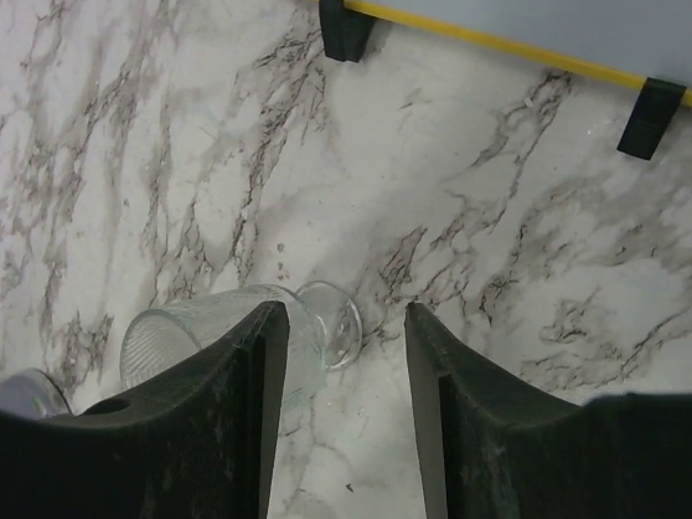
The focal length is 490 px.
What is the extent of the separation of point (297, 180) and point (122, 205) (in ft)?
0.610

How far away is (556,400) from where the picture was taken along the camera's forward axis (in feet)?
0.250

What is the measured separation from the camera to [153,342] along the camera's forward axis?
0.212 m

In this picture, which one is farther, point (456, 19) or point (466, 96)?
point (466, 96)

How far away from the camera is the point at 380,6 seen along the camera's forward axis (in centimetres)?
22.4

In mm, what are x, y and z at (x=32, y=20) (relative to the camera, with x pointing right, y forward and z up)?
(-288, 451, 220)

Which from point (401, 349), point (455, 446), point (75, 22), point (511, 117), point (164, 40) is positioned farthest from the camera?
point (75, 22)

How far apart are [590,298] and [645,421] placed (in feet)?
0.669

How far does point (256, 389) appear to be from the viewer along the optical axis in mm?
106

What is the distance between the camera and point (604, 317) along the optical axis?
8.35 inches

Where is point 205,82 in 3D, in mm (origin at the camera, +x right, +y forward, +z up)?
(-96, 334, 121)

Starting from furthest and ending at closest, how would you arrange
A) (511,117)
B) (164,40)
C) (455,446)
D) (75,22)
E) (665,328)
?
(75,22) > (164,40) > (511,117) > (665,328) > (455,446)

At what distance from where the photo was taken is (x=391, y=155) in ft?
0.858

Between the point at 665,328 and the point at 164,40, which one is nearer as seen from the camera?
the point at 665,328

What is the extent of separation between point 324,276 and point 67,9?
0.339m

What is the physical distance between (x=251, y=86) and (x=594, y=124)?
0.675 feet

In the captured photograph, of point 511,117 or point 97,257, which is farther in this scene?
point 97,257

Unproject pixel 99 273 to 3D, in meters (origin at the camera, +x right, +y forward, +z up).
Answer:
(-0.217, 0.434, -0.012)

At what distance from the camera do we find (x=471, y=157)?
237 mm

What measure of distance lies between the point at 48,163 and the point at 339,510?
1.317 feet

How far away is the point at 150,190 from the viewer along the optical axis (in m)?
0.380

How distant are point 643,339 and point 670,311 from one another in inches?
0.65

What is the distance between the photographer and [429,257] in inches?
10.09
